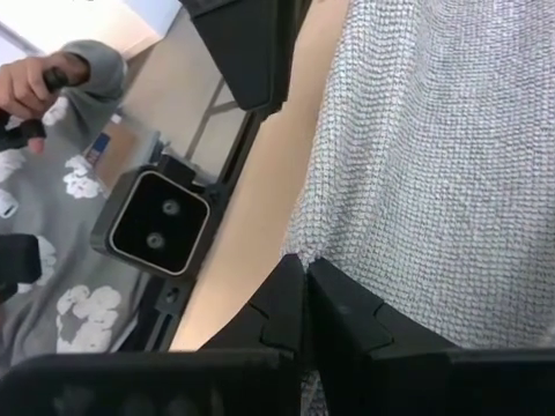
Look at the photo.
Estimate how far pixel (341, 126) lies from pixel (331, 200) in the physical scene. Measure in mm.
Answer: They're about 23 millimetres apart.
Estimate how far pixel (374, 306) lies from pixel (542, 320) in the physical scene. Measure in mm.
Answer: They're about 58 millimetres apart.
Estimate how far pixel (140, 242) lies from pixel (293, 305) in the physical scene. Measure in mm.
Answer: They're about 131 millimetres apart.
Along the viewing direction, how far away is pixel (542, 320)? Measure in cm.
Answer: 9.9 centimetres, roughly.
